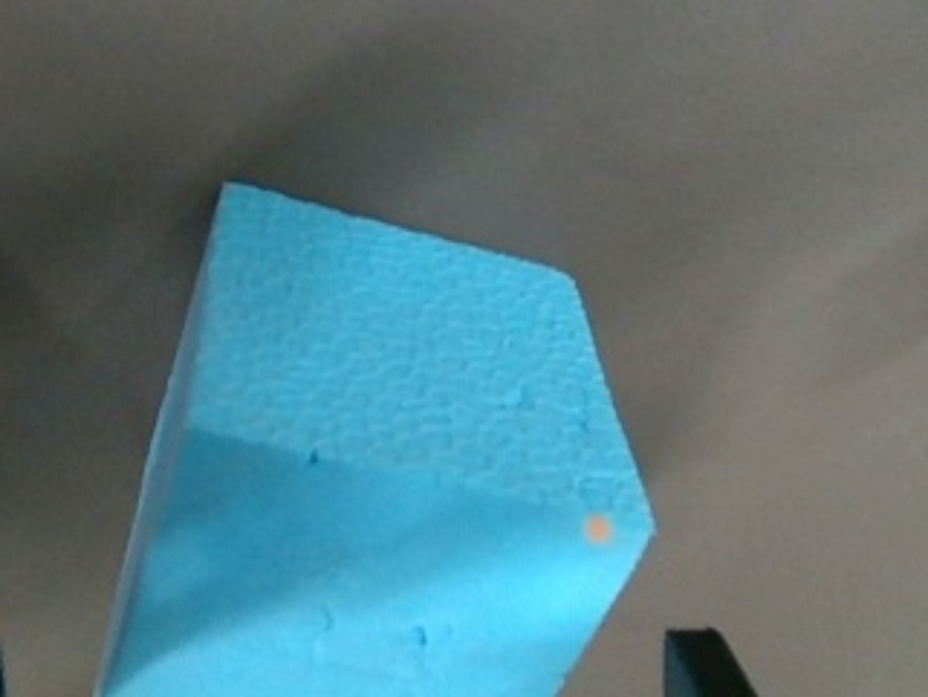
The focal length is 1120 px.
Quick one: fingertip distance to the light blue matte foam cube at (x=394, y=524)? 45 millimetres
